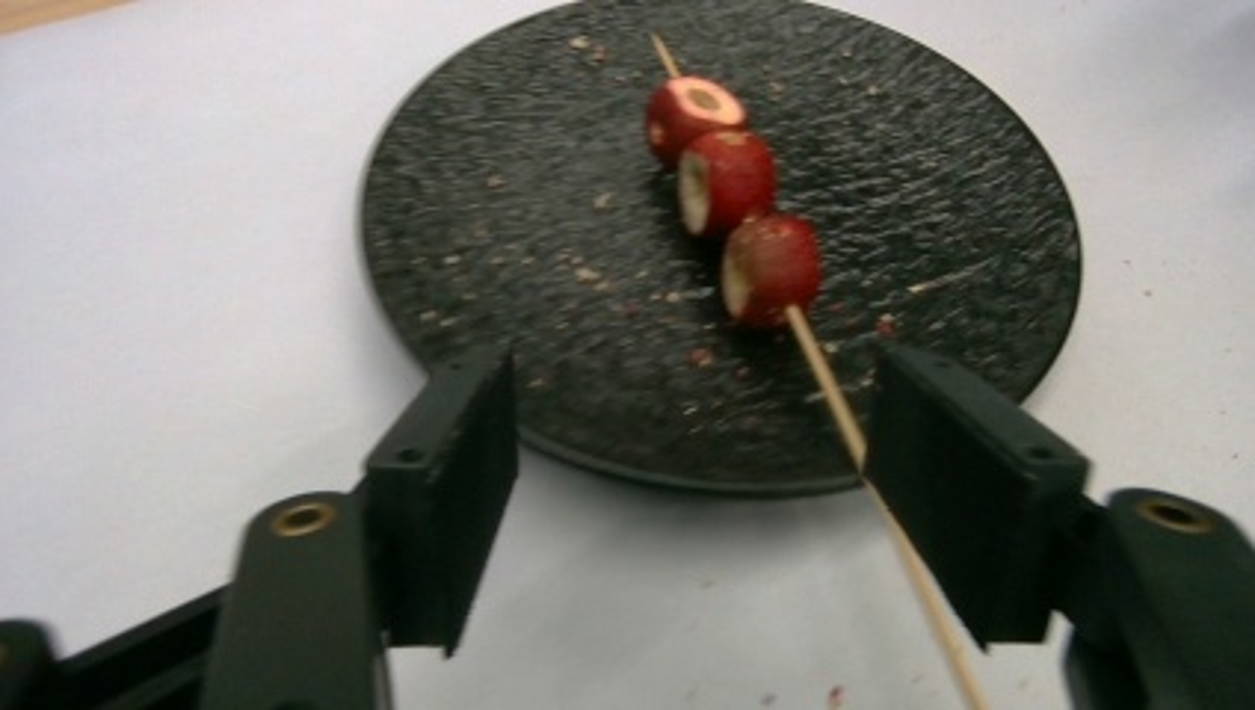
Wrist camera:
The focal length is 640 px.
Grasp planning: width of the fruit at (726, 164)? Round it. about 3 centimetres
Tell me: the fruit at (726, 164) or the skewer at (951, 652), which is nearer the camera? the skewer
